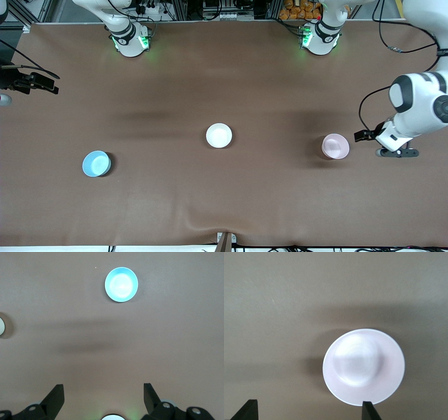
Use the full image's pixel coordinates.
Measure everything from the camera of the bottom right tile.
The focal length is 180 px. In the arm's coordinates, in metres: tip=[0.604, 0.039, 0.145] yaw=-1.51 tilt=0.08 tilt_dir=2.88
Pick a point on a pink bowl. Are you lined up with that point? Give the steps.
Pink bowl: pixel (363, 366)
Where the gripper would land: (317, 367)
Error right in the image ≈ 0.078 m
Error up in the image ≈ 0.000 m
Image right, in the arm's axes = (cos(yaw), sin(yaw)) = (cos(-1.51), sin(-1.51)) = (0.061, -0.998)
Image up, in the arm's axes = (-sin(yaw), cos(yaw)) = (0.998, 0.061)
Move = error right × image right + error up × image up = 0.078 × (0.061, -0.998) + 0.000 × (0.998, 0.061) = (0.005, -0.078) m
New position = tip + move = (0.604, 0.039) + (0.005, -0.078) = (0.609, -0.039) m
Length of the move = √(0.005² + (-0.078)²) = 0.078 m
Lined up (within 0.02 m)? 0.078 ≥ 0.02, so no
